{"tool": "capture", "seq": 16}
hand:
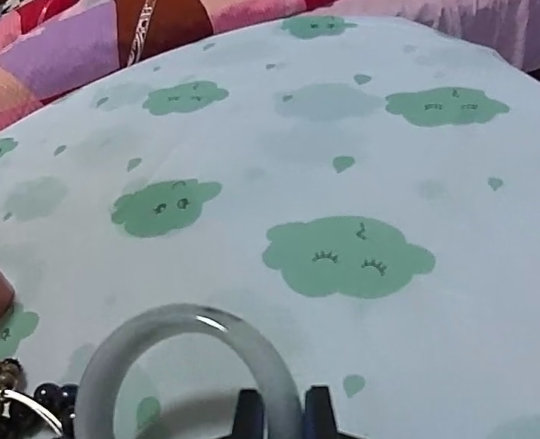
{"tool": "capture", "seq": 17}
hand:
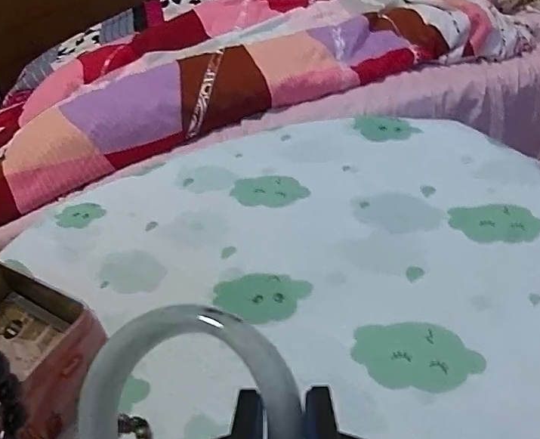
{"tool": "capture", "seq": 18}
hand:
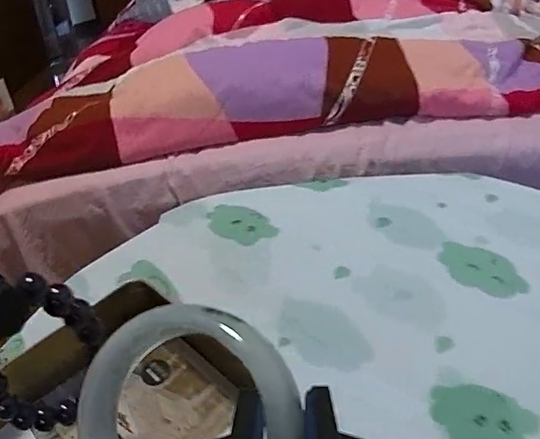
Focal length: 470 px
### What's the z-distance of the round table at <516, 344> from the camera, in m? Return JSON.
{"answer_m": 0.252}

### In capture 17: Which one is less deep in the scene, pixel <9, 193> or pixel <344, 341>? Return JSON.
{"answer": "pixel <344, 341>"}

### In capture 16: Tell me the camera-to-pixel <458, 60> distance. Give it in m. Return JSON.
{"answer_m": 0.280}

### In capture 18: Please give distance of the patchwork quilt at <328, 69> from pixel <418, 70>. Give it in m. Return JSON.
{"answer_m": 0.179}

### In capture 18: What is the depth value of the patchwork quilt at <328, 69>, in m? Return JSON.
{"answer_m": 0.805}

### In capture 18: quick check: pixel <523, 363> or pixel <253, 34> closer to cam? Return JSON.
{"answer": "pixel <523, 363>"}

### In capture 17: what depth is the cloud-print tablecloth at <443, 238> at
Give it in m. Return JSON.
{"answer_m": 0.286}

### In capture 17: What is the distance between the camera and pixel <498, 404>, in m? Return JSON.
{"answer_m": 0.184}

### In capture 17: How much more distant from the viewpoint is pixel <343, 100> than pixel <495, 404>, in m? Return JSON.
{"answer_m": 0.741}

